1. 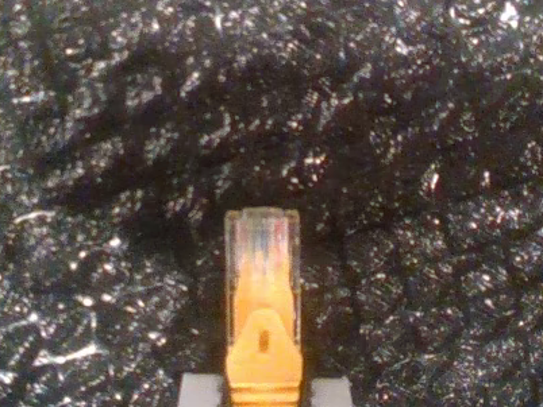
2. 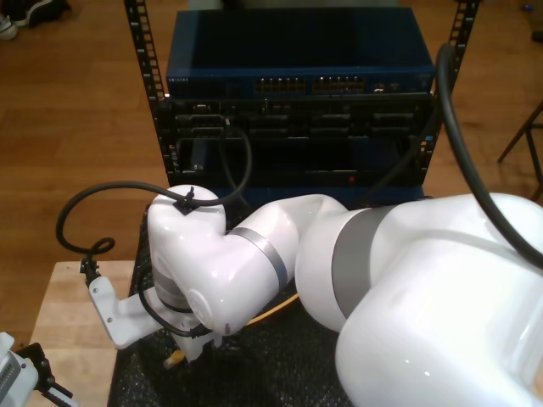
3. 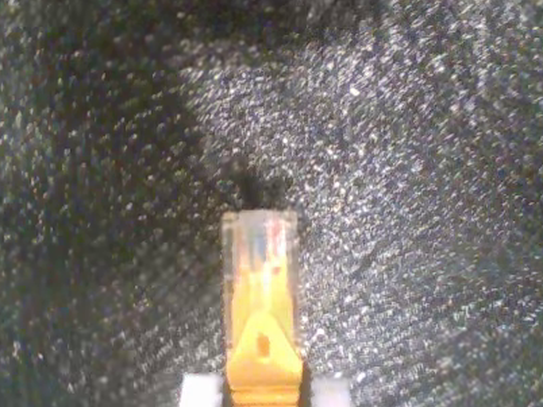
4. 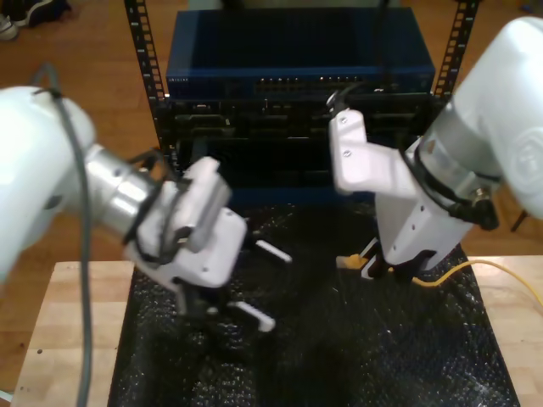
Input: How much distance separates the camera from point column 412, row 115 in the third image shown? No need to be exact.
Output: approximately 37 cm
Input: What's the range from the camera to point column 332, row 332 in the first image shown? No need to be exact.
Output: approximately 15 cm
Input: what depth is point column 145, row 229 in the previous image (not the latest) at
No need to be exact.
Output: approximately 36 cm
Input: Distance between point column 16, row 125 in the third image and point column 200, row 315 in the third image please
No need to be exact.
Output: approximately 11 cm
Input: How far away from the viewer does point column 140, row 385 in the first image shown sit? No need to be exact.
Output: approximately 15 cm
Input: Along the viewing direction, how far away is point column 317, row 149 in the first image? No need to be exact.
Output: approximately 14 cm
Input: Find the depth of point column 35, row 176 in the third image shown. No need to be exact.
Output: approximately 36 cm
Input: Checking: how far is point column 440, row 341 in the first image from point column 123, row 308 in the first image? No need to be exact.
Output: approximately 6 cm
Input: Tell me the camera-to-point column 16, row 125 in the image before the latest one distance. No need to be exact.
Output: approximately 36 cm
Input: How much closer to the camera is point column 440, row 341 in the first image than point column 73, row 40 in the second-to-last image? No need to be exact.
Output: 21 cm
